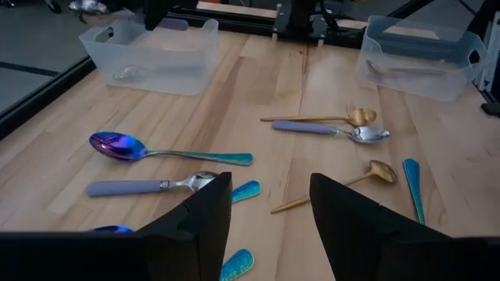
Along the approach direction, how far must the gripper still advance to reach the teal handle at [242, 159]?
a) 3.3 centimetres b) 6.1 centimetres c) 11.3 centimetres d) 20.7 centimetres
d) 20.7 centimetres

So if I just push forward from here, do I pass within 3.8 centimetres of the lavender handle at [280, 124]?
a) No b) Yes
a) No

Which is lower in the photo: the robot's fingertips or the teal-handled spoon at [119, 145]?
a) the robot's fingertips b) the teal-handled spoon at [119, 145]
a) the robot's fingertips

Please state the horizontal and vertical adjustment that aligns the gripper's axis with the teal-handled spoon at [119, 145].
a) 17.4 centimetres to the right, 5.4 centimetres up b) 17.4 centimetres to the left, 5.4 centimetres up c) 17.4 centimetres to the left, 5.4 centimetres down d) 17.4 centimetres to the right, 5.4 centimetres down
c) 17.4 centimetres to the left, 5.4 centimetres down

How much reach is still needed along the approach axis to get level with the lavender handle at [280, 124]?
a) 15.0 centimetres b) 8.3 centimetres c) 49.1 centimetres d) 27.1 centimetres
d) 27.1 centimetres

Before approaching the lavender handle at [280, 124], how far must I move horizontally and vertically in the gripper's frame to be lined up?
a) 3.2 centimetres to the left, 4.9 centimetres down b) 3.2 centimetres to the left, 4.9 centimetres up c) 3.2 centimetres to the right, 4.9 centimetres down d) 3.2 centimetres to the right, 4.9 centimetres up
c) 3.2 centimetres to the right, 4.9 centimetres down

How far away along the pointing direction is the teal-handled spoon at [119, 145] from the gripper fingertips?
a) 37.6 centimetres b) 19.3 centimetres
b) 19.3 centimetres

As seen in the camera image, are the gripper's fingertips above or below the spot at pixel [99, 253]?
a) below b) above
b) above

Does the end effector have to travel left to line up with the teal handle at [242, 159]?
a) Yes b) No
a) Yes

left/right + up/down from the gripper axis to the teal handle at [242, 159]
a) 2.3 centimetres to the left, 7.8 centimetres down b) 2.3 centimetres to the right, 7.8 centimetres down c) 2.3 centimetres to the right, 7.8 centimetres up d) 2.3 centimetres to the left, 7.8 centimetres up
a) 2.3 centimetres to the left, 7.8 centimetres down

